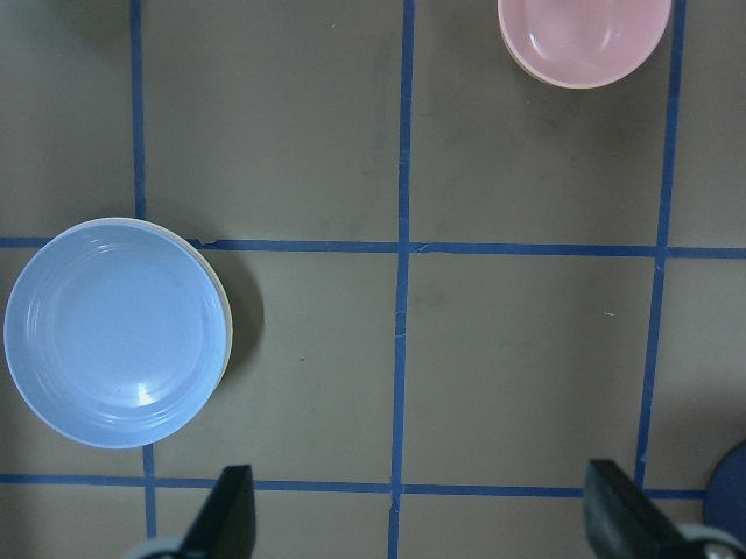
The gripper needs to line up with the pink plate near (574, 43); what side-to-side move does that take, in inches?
6 in to the right.

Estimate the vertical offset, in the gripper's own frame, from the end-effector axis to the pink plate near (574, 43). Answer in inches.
It's 9 in up.

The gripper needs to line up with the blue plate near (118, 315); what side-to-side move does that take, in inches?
10 in to the left.

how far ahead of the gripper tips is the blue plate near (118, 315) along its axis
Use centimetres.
About 36 cm along the axis.

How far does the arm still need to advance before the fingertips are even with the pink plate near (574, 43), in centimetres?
Approximately 34 cm.

